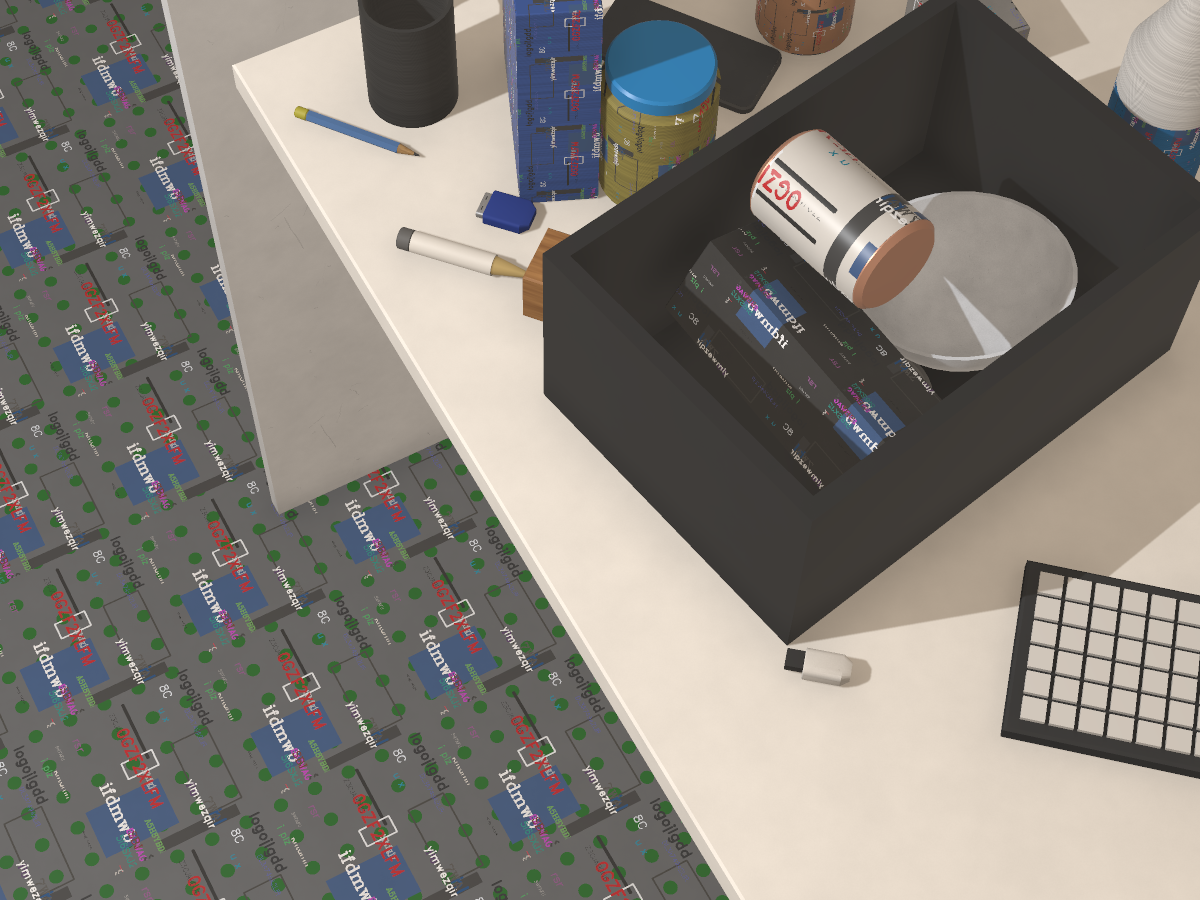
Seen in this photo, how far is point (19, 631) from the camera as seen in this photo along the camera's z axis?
2472 millimetres

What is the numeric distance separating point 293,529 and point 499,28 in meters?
0.934

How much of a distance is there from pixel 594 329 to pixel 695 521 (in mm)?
152

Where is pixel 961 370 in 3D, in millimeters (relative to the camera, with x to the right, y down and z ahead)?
(254, -56, 1543)

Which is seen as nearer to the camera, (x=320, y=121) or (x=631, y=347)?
(x=631, y=347)

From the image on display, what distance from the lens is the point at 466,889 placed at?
232.4 centimetres

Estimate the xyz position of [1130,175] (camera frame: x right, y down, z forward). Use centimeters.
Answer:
(36.5, -18.9, 151.2)

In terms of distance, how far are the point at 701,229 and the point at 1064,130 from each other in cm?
26.4

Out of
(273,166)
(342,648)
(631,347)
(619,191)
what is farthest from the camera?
(342,648)

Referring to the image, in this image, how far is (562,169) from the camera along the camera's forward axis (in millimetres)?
1641

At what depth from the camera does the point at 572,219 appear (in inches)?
65.54

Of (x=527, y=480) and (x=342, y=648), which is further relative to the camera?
(x=342, y=648)

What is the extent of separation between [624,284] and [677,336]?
10.2cm

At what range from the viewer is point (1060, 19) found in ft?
5.834

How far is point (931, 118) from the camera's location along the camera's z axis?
1667 millimetres

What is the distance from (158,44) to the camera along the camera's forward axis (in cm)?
292.5

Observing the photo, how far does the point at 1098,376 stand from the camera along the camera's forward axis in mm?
1535
